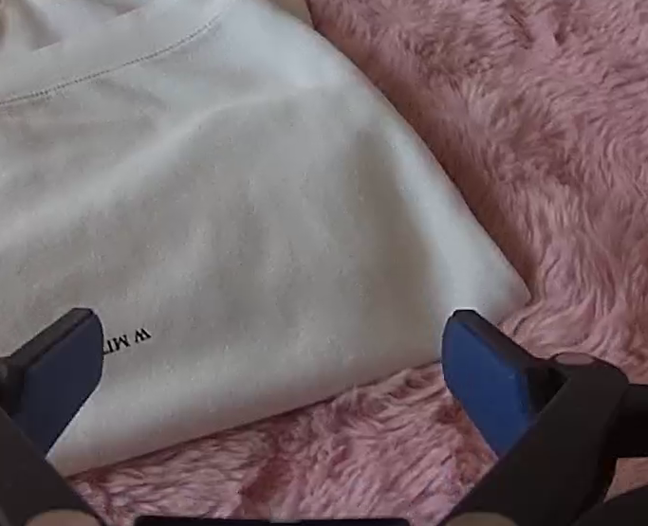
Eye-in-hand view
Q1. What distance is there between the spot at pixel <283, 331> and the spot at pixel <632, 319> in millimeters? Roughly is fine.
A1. Around 101 millimeters

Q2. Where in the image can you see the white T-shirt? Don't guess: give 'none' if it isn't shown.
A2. <43, 204>

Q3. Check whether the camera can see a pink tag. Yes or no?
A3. No

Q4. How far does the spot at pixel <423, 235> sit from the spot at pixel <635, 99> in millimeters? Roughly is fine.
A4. Around 109 millimeters

